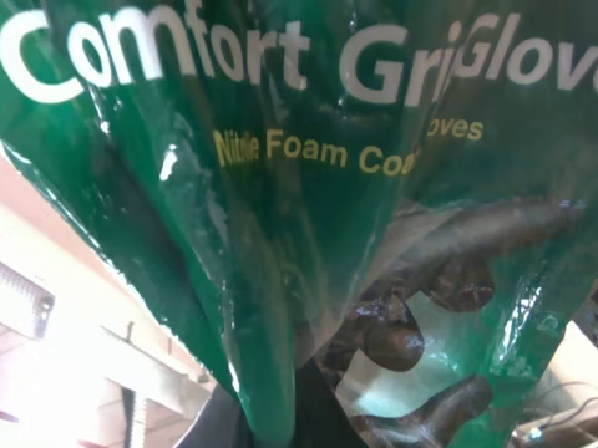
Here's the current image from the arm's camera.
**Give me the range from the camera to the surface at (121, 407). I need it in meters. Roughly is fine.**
The camera is 2.36 meters from the surface at (121, 407).

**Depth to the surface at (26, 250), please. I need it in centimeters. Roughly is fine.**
I'd say 200 centimeters.

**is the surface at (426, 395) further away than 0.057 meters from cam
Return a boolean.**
true

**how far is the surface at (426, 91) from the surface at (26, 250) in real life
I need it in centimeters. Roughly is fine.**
241 centimeters

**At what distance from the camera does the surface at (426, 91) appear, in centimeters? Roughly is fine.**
Depth: 7 centimeters.

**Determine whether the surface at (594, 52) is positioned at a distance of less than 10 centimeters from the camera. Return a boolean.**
true

